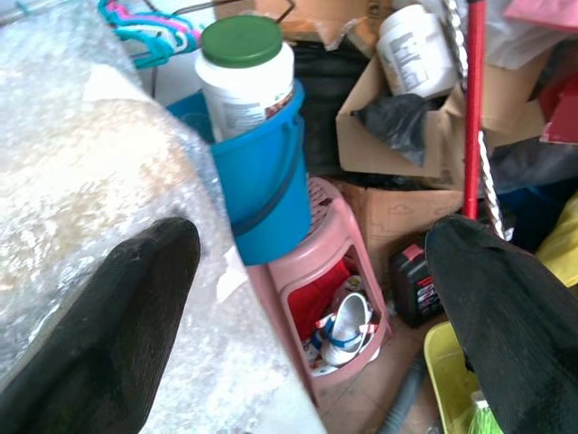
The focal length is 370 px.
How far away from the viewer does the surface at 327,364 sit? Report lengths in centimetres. 85.0 cm
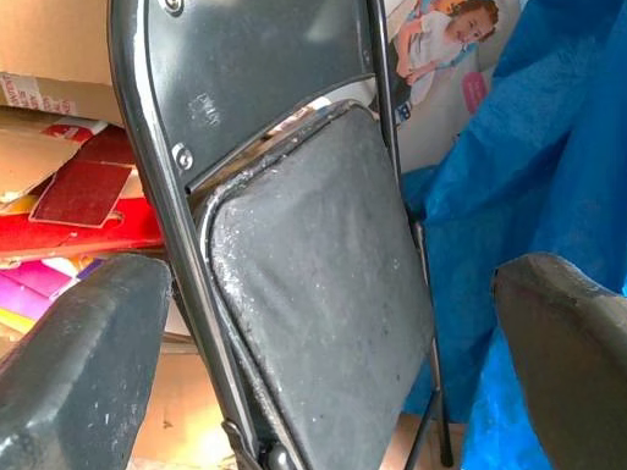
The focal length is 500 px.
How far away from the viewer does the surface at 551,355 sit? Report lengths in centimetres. 8.1 cm
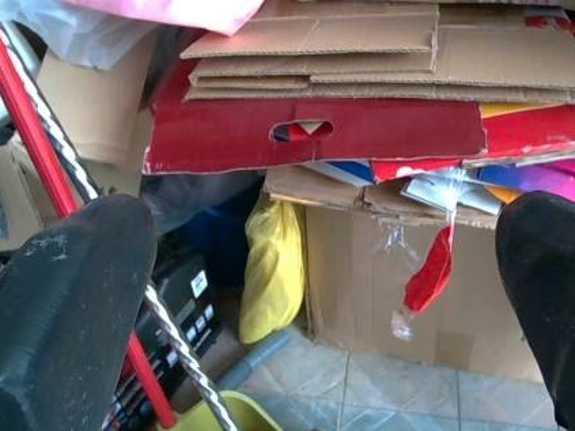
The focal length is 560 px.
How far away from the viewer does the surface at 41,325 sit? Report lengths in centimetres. 6.1 cm
